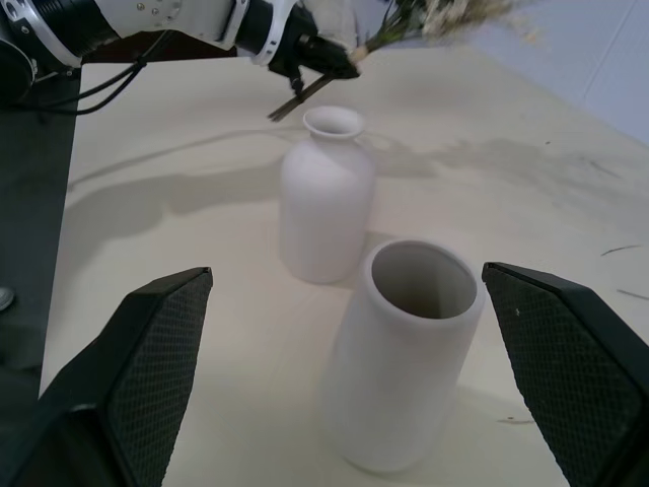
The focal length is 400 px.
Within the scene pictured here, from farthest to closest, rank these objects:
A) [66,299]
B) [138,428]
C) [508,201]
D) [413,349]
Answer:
1. [508,201]
2. [66,299]
3. [413,349]
4. [138,428]

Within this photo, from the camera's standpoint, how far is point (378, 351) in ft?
0.641

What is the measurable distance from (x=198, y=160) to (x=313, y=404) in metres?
0.315

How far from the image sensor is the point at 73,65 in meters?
0.325

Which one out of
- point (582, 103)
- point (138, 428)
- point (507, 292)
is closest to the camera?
point (138, 428)

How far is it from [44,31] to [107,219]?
163mm

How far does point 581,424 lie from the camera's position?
66 mm

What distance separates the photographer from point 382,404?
8.45 inches

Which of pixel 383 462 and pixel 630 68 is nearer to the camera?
pixel 383 462

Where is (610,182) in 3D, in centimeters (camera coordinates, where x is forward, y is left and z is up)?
(51.6, -38.3, 7.7)

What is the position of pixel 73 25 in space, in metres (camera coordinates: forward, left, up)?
(0.296, 0.181, 0.161)

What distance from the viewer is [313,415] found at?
0.263 m

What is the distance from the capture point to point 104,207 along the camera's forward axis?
399 millimetres

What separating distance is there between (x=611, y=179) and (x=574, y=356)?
57.7 centimetres

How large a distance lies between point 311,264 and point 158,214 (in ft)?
0.557

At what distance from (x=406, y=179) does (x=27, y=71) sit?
14.65 inches

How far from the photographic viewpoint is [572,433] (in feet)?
0.222

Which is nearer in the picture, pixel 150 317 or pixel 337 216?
pixel 150 317

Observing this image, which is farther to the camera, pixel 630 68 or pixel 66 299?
pixel 630 68

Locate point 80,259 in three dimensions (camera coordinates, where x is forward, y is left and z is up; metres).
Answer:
(0.351, 0.208, -0.016)

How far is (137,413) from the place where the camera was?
0.202 feet

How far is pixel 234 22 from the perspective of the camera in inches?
13.17

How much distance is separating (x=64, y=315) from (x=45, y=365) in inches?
1.70
